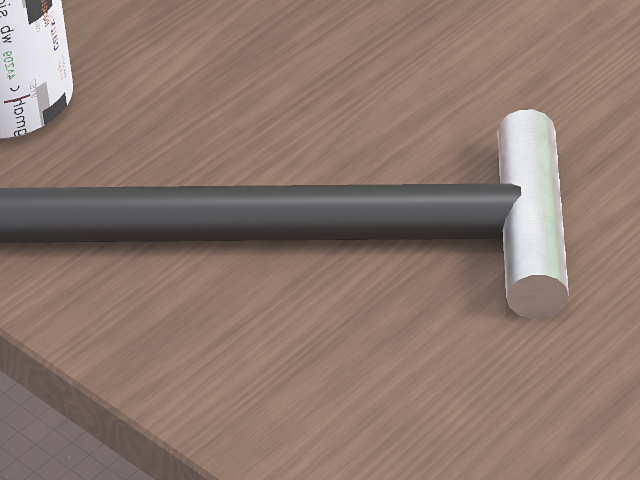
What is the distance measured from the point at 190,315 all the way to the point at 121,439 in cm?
6.6

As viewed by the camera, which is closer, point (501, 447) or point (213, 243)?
point (501, 447)

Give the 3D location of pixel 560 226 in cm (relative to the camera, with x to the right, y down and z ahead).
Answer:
(10.6, -0.6, 97.7)

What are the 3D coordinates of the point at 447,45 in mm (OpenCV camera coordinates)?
(64, -97, 1105)

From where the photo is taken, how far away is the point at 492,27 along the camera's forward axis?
3.655 feet

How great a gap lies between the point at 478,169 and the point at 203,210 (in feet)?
0.449

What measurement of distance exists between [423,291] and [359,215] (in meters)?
0.045

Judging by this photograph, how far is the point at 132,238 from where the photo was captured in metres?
0.996

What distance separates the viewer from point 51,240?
3.276 feet

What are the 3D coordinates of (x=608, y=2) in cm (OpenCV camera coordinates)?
(14.7, -12.1, 112.6)

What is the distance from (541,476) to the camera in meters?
0.898

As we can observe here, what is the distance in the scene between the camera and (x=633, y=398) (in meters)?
0.927

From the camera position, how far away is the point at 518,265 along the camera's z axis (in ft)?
3.129

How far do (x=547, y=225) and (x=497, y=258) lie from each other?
0.033 meters

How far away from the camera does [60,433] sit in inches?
81.51

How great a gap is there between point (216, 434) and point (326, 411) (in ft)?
0.155

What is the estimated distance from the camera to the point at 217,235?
39.10 inches

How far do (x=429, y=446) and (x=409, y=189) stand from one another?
0.133 meters

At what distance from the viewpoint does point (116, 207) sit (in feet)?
3.248
